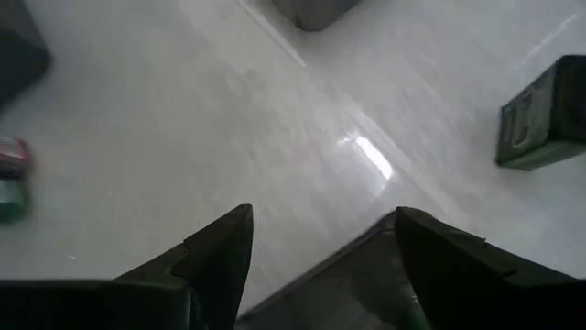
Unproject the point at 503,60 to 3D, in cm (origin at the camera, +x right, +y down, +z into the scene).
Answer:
(19.3, -9.8, 27.4)

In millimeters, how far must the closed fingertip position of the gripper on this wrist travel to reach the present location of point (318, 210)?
171

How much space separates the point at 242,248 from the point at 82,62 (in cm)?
41.6

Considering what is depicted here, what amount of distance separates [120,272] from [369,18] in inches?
14.60

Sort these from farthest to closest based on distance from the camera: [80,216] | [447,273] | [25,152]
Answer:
[25,152], [80,216], [447,273]

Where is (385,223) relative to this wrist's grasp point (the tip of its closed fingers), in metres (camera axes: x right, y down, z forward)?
(0.068, 0.032, 0.151)

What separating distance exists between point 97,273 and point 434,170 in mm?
355

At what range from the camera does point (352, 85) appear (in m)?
0.298

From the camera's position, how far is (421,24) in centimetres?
29.7

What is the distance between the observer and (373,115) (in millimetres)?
287

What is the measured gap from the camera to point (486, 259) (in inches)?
2.58

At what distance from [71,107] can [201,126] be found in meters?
0.184

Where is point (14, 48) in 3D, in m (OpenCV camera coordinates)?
(-0.334, -0.139, 0.347)

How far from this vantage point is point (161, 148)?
0.326 m

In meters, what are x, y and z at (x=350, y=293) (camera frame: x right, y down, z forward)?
(0.046, 0.110, 0.255)

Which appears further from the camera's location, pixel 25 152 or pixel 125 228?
pixel 25 152

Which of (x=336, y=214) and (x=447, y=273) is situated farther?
(x=336, y=214)

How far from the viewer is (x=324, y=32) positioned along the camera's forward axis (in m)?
0.316

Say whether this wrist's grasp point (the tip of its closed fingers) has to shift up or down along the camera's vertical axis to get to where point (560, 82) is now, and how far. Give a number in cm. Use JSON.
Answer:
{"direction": "up", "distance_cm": 7.1}

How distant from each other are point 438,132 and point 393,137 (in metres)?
0.040

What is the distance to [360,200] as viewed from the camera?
273 millimetres

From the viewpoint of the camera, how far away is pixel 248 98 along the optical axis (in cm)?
31.8

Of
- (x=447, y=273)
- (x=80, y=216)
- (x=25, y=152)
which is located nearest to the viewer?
(x=447, y=273)

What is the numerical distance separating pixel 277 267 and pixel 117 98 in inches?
10.83

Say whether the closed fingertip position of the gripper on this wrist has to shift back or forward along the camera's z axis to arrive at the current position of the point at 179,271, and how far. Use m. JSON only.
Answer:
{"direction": "back", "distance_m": 0.049}

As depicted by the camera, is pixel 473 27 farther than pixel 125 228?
No

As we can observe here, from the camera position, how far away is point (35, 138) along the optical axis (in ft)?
1.201
